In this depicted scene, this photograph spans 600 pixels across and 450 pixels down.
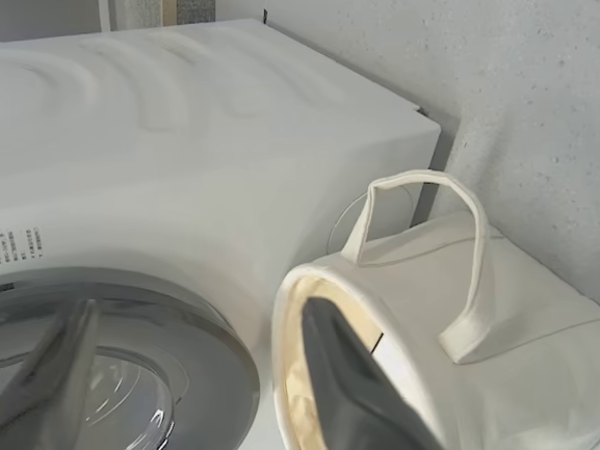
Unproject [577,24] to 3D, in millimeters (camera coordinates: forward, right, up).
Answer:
(466, 222, 164)

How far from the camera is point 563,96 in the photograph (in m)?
0.49

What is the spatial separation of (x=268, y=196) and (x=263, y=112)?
0.10 m

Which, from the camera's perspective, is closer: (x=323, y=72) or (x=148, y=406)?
(x=148, y=406)

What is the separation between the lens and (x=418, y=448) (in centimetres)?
7.4

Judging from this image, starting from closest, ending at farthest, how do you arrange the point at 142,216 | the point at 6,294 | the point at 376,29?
the point at 6,294 < the point at 142,216 < the point at 376,29

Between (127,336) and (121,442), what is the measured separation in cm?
23.3

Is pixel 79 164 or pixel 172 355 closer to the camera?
pixel 79 164

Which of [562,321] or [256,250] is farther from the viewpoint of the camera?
[256,250]

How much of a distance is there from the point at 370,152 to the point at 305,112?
0.273ft

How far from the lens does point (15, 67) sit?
1.859 feet

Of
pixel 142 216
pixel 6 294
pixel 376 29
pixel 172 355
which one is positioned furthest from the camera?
pixel 376 29

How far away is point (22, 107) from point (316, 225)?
0.33m

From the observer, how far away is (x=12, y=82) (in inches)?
20.93

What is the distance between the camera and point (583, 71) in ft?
1.54

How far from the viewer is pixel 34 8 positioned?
1.07 metres

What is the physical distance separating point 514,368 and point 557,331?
0.202 feet

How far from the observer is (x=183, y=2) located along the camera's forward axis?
0.96m

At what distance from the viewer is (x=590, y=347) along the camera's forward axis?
43.8cm

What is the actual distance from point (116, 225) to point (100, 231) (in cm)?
1.6

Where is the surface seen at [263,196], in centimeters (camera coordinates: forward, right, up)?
(50.0, -3.8, 2.7)

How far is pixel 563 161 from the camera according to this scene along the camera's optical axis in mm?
501

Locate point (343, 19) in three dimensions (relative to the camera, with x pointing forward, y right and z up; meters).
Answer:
(0.713, 0.053, 0.275)
